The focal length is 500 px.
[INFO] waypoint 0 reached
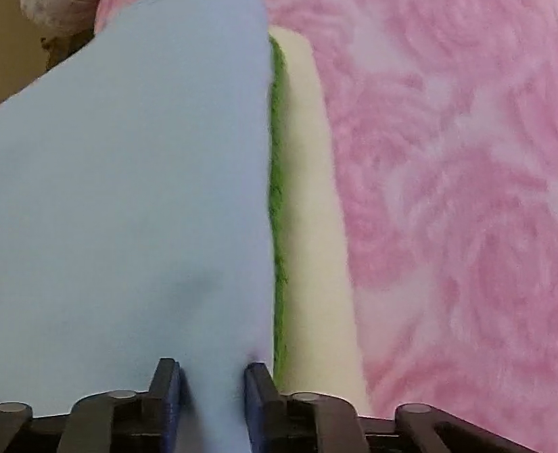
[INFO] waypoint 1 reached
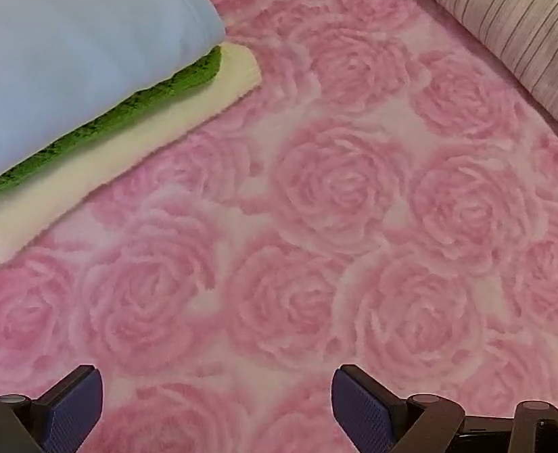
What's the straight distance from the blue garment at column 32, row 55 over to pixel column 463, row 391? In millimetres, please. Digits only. 443
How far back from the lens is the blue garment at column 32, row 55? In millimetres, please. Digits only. 346
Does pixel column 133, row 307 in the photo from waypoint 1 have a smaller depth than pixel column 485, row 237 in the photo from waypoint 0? no
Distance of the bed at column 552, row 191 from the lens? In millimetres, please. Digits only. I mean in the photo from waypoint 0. 276
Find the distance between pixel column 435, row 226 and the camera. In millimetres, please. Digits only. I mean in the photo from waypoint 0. 307
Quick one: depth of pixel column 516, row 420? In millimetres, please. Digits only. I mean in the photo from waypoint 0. 233
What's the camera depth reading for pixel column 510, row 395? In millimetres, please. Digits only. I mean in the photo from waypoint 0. 241
